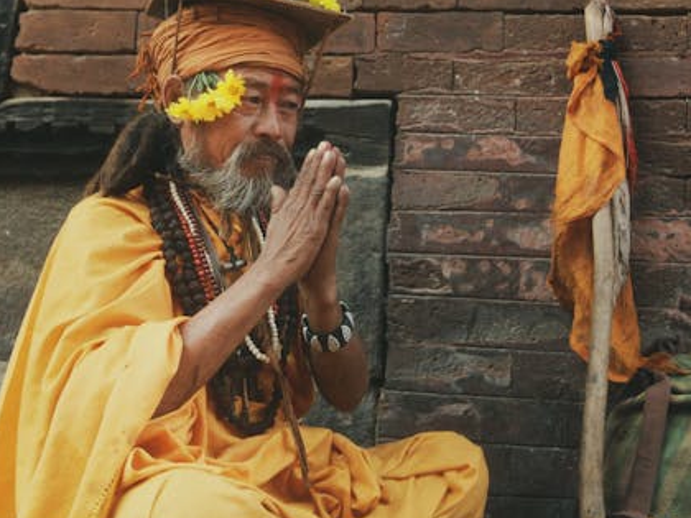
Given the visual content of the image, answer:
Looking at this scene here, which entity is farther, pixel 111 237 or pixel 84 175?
pixel 84 175

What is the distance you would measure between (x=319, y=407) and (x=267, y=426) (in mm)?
739

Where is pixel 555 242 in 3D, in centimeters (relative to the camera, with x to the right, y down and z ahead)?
(57, -4, 277)

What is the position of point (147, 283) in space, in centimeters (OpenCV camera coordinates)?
(-44, 5, 220)

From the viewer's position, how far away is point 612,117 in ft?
9.11

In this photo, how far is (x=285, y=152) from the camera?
8.14ft

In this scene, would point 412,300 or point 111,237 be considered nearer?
point 111,237

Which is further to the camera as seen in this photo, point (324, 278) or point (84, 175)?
point (84, 175)

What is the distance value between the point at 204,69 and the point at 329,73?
0.88m

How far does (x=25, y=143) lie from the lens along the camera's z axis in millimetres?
3427

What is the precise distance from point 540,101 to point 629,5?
0.40m

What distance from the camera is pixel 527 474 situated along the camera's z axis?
3043 millimetres

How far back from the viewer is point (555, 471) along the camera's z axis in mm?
3037

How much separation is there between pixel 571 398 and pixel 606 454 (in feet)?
1.19

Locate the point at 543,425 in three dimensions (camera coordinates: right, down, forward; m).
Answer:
(0.60, 0.51, 3.06)

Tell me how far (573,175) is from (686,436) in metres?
0.74

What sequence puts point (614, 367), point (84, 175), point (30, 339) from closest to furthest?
point (30, 339) < point (614, 367) < point (84, 175)

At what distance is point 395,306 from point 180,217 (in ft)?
3.16

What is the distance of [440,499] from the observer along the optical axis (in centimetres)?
241

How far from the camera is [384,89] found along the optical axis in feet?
10.8

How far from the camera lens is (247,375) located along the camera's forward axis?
246 cm

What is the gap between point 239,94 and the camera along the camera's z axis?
241 centimetres

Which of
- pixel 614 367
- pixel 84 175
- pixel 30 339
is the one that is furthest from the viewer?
pixel 84 175
